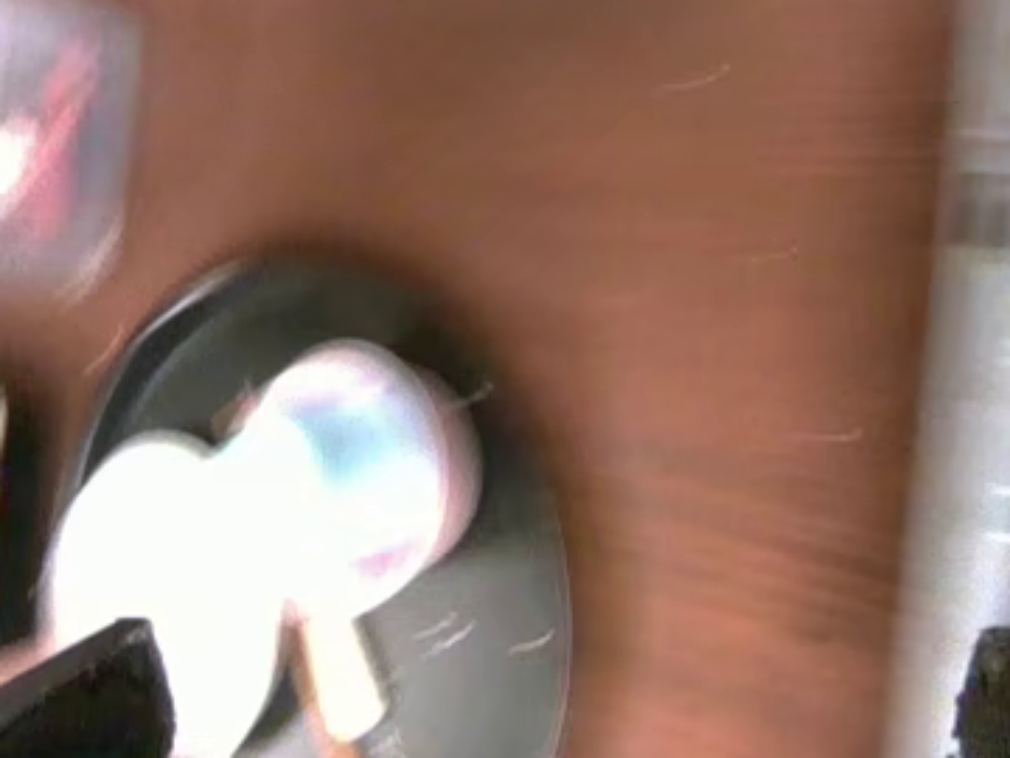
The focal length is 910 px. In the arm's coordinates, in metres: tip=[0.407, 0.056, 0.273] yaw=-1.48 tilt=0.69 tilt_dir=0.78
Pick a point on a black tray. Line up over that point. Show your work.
Black tray: pixel (469, 638)
Where the gripper would land: (917, 488)
Gap right in the image ≈ -0.203 m
Gap up in the image ≈ -0.080 m
Image right, in the arm's axes = (cos(yaw), sin(yaw)) = (cos(-1.48), sin(-1.48)) = (0.091, -0.996)
Image up, in the arm's axes = (-sin(yaw), cos(yaw)) = (0.996, 0.091)
Move = gap right * image right + gap up * image up = -0.203 * (0.091, -0.996) + (-0.080) * (0.996, 0.091) = (-0.098, 0.195) m
Goal = tip + move = (0.407, 0.056) + (-0.098, 0.195) = (0.309, 0.251) m
Length of the move = sqrt((-0.098)^2 + 0.195^2) = 0.218 m
Already lined up (within 0.02 m)? 0.218 >= 0.02, so no
